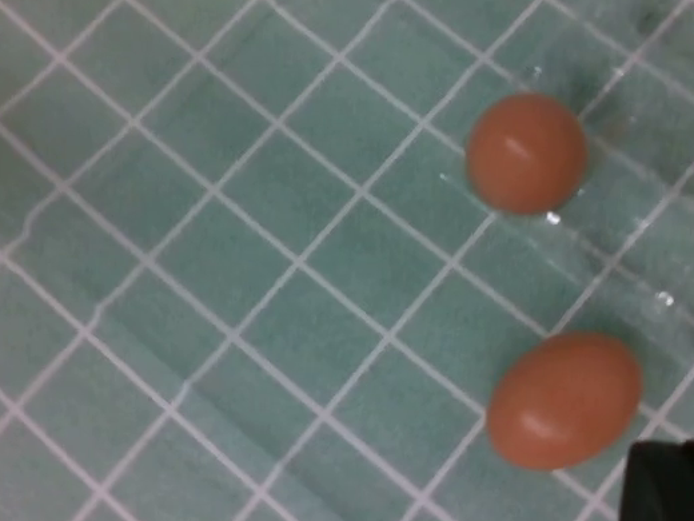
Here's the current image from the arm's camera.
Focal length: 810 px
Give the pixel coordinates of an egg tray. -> egg tray not found
Find any egg whole and give the pixel. -> (563, 398)
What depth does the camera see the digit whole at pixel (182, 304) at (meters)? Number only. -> not in the image
